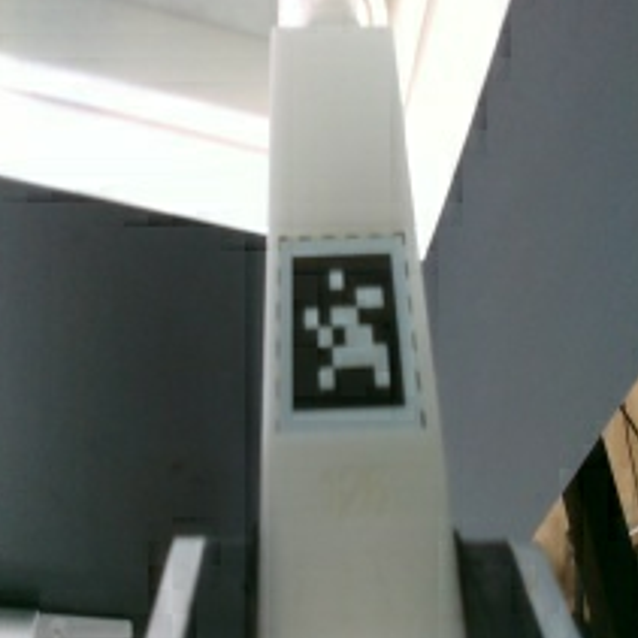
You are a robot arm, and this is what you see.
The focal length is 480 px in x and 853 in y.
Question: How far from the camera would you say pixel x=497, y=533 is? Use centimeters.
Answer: 36.0 cm.

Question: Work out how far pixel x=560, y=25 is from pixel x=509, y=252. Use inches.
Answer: 2.7 in.

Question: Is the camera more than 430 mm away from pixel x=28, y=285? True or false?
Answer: False.

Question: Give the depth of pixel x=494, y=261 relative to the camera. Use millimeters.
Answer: 230 mm.

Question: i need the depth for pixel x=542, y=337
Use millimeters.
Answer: 258 mm.

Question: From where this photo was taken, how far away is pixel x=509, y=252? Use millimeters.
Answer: 228 mm.

